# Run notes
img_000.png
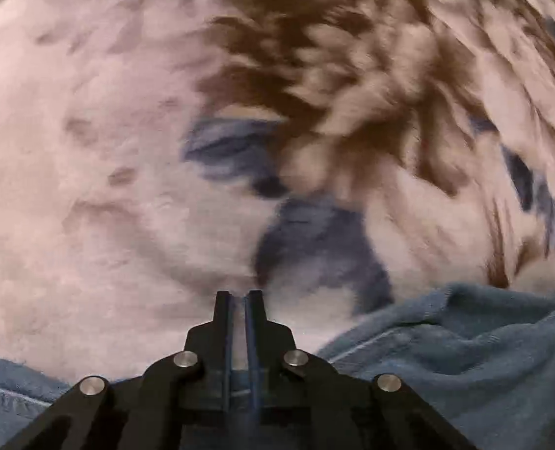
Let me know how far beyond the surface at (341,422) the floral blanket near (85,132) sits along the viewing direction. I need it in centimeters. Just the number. 4.7
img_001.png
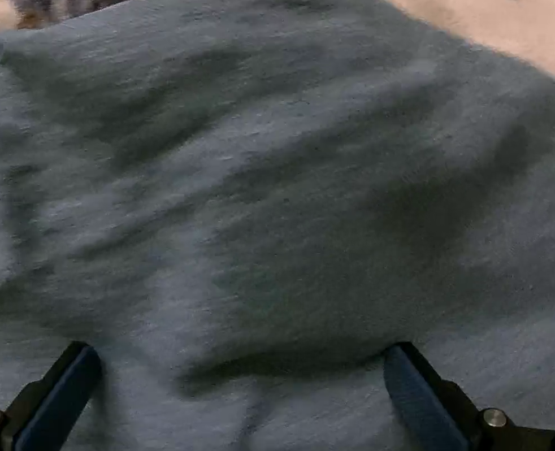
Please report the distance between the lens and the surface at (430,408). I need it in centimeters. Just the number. 7.3
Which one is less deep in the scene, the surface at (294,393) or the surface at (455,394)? surface at (455,394)
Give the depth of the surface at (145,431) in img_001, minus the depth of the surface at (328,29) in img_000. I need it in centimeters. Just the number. -3.3
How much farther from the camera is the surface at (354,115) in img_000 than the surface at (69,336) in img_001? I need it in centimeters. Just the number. 2.7
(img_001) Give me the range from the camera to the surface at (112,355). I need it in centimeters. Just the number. 9.1
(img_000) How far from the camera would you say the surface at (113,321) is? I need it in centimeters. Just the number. 10.0
